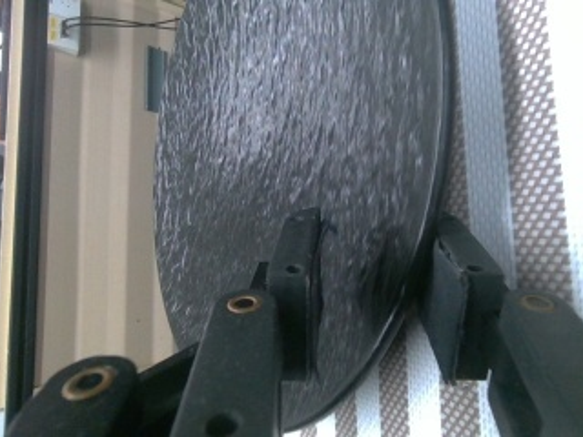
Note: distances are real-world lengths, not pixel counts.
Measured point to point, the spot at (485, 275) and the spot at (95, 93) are 52 inches apart.
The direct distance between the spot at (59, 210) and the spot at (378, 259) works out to 48 inches.
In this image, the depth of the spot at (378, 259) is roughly 4 inches.
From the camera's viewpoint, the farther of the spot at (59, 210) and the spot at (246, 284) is the spot at (59, 210).
